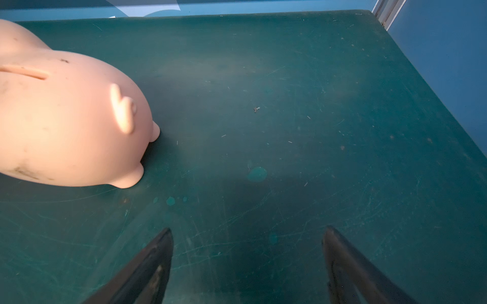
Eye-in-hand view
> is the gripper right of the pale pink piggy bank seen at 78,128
Yes.
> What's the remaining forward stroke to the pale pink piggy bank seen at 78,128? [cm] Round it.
4 cm.
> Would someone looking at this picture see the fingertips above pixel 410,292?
Yes.
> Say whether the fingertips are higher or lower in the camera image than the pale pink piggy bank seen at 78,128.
Lower.
